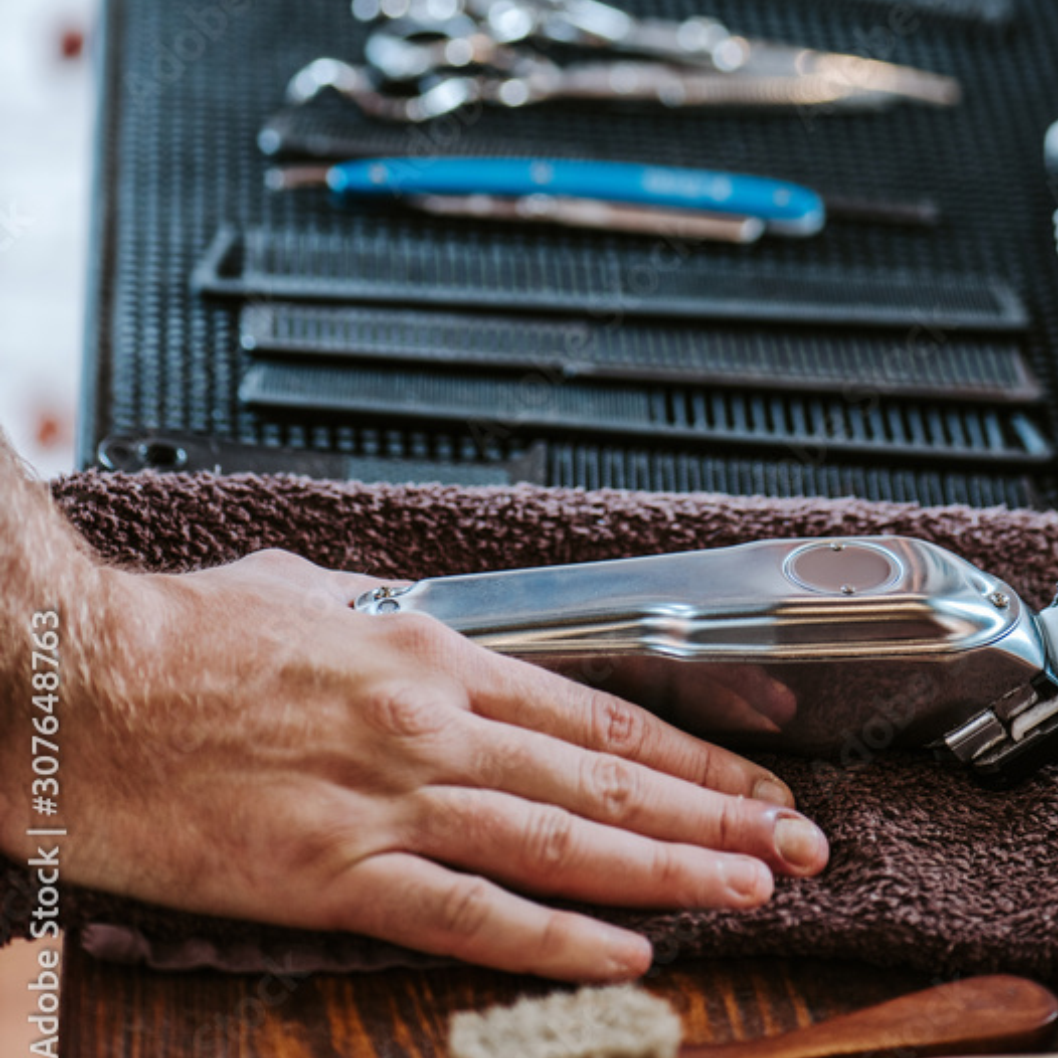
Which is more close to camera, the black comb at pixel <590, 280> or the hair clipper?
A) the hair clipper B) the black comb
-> A
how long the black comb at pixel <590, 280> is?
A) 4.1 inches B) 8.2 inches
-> B
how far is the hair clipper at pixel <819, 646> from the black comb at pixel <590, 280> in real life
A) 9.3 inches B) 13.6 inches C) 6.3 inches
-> C
